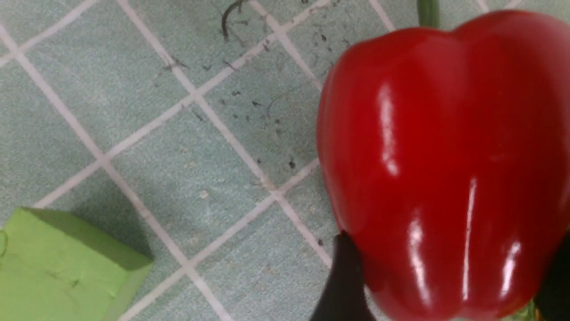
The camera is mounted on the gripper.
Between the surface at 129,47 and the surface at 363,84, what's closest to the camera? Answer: surface at 363,84
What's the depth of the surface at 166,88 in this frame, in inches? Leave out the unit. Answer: 6.0
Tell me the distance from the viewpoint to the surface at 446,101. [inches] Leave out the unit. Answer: 3.4
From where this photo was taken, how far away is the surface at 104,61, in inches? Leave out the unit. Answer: 5.9
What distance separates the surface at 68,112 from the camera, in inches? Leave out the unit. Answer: 5.7
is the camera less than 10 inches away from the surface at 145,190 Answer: Yes.
